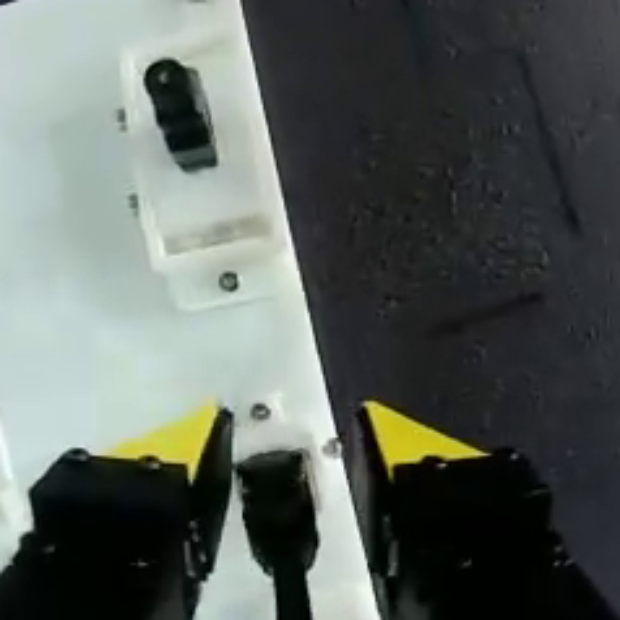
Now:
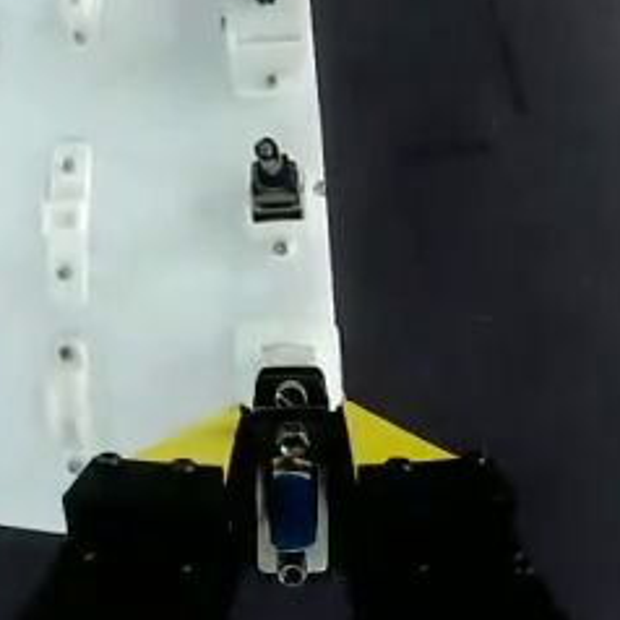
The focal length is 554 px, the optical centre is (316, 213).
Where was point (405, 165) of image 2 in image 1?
[439, 351]
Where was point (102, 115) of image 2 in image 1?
out of view
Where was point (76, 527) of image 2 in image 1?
on the gripper
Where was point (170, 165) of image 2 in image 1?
[109, 421]
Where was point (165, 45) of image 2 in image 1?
[55, 227]
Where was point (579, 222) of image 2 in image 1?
out of view
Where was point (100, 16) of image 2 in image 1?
out of view
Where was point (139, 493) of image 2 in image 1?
on the gripper
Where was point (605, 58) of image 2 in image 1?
out of view
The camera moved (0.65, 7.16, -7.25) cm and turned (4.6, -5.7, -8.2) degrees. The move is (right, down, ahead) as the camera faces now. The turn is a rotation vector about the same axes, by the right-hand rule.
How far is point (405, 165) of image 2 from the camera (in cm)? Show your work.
In image 1: (439, 351)
Lens distortion: small
Without the rotation = (439, 351) rotated by (-4.6, 5.7, 8.2) degrees = (477, 425)
Shift in y = 425 - 165 = 260 px
Pixels from centre = 425 - 213 = 212 px
Depth = (focal length · move down - pixels from centre · move ahead) / shift = (554 · 7.16 - 212 · (-7.25)) / 260 = (3966.64 - (-1537)) / 260 = 5503.64 / 260 = 21.2 cm
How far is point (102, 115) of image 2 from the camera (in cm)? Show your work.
In image 1: out of view, so can't triangulate
Depth by eye ≈ 19.8 cm
